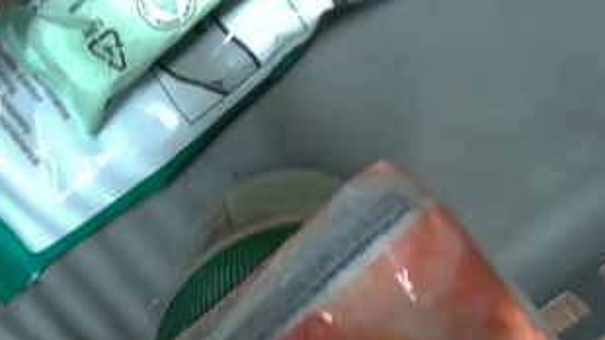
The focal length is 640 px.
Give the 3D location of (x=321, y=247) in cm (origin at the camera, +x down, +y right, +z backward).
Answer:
(1.0, 0.2, -8.4)

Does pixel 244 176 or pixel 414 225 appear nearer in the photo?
pixel 414 225

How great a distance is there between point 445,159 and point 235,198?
65 mm

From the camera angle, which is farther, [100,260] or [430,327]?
[100,260]

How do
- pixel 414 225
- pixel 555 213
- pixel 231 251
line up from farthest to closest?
pixel 555 213 > pixel 231 251 > pixel 414 225

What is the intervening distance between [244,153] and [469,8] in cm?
7.7

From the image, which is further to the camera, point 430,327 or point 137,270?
point 137,270

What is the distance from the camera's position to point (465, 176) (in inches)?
7.62

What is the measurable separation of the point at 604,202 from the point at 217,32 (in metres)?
0.129

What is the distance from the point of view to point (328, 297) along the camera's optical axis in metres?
0.078

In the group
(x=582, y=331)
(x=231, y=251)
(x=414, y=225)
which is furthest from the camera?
(x=582, y=331)

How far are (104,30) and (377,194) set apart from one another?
0.088 meters

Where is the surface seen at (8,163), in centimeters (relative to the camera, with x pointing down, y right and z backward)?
(-0.2, -7.7, -16.9)

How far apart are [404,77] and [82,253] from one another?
0.108m

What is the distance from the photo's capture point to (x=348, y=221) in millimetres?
83

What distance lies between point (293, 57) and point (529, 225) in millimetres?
92

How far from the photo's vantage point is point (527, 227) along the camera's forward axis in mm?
197

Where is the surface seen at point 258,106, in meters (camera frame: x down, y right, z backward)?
(-0.018, -0.012, -0.183)

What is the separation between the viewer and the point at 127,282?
0.191 meters

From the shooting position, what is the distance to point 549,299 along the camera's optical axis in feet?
0.622

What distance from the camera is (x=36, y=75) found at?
16.4 cm

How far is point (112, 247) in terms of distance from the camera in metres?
0.188

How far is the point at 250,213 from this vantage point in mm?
157
